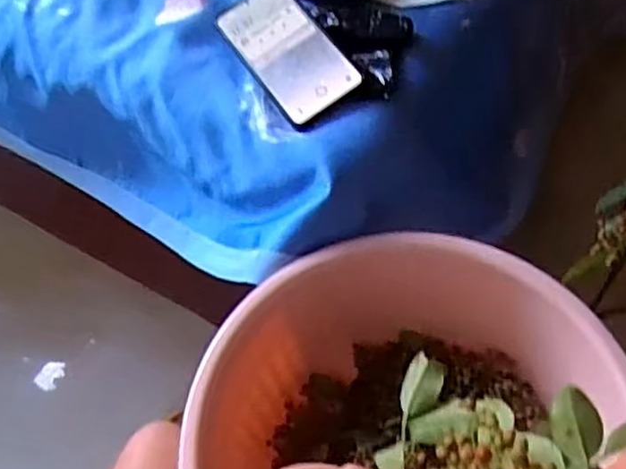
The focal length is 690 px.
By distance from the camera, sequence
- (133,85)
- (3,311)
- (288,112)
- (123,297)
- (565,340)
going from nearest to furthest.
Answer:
1. (565,340)
2. (288,112)
3. (133,85)
4. (3,311)
5. (123,297)

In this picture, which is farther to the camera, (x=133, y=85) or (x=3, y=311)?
(x=3, y=311)

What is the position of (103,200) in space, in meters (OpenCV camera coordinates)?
(-0.242, -0.040, 0.805)

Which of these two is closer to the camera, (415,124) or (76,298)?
(415,124)

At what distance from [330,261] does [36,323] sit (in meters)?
1.652

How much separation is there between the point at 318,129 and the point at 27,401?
170.5 centimetres

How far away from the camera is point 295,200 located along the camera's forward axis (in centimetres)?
59.1

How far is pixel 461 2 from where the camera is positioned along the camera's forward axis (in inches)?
26.94

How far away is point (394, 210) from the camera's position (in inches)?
25.04

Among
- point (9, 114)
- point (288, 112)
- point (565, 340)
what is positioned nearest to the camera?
point (565, 340)

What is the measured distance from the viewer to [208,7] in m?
0.696

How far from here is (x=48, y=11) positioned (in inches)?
28.26

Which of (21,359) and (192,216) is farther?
(21,359)

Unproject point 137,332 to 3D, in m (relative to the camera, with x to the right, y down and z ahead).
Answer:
(-0.555, 0.310, 2.203)

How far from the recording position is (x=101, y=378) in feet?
7.014

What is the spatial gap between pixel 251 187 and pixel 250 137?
4.5 centimetres

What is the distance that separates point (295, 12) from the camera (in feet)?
2.116

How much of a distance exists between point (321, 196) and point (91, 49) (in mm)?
304

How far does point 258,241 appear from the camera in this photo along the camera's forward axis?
1.970 ft

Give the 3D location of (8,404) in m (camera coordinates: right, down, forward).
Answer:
(-0.845, 0.471, 1.940)

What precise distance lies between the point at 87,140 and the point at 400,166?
36.3cm

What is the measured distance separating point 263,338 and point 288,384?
6.8 centimetres

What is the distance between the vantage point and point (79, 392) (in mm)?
2074
